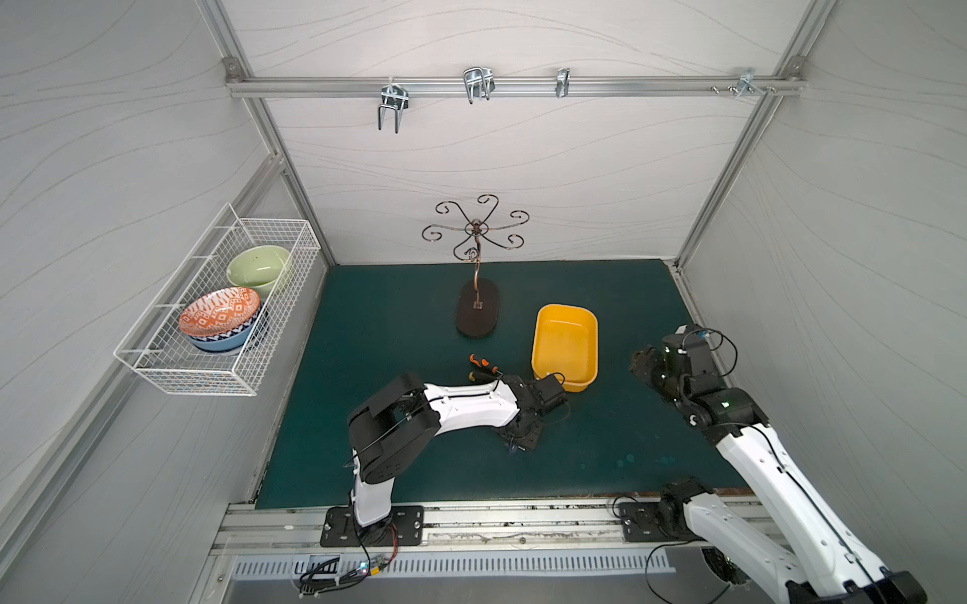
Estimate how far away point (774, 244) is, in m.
0.874
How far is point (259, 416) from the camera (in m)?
0.886
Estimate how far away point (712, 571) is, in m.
0.703
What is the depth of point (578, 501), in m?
0.788
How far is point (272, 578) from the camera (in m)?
0.705
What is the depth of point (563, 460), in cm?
84.3
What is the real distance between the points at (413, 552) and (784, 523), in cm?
63.0
